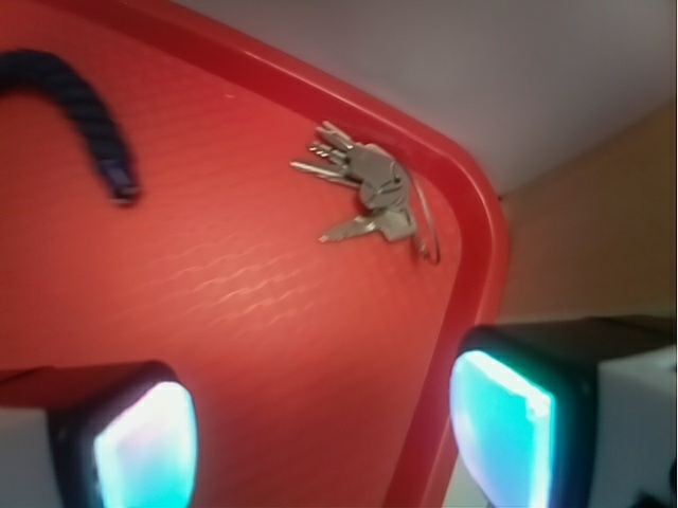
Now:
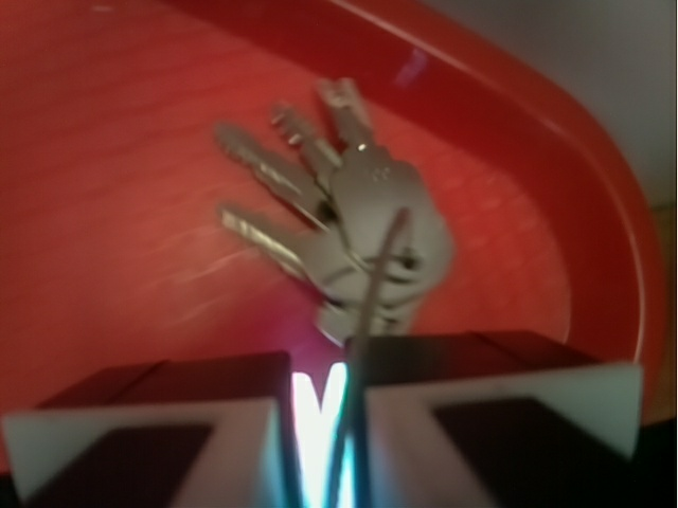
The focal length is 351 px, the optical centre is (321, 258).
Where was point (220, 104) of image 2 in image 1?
[284, 141]
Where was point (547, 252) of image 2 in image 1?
[445, 210]
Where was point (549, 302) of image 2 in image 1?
[448, 234]
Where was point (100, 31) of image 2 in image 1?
[223, 104]
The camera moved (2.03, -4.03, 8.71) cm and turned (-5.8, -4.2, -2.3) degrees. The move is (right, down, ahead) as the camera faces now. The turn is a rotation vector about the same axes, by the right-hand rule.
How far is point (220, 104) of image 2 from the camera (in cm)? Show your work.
Match in image 1: (284, 141)
Lens distortion: small
Corrected for the turn = (284, 141) rotated by (5.8, 4.2, 2.3) degrees = (315, 100)
Disparity in x = 315 − 220 = 95 px
Pixels from centre = 315 − 321 = -6 px
Depth = (focal length × move right − pixels from centre × move ahead) / disparity = (351 × 2.03 − (-6) × 8.71) / 95 = (712.53 − (-52.26)) / 95 = 764.79 / 95 = 8.1 cm
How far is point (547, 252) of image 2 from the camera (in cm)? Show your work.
Match in image 1: (445, 210)
Lens distortion: too large to triangulate
Depth by eye ≈ 9.3 cm
